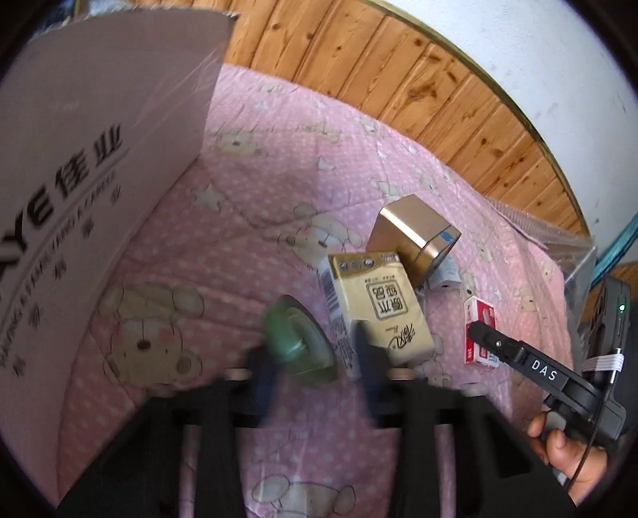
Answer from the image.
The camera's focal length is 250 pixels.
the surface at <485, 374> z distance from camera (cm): 17.6
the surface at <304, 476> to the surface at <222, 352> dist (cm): 7.7
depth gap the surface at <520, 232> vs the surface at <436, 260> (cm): 33.8
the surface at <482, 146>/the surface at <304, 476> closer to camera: surface at <304, 476>
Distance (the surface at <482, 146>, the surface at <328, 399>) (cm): 54.8
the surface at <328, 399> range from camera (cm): 11.8
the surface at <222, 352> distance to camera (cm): 11.0
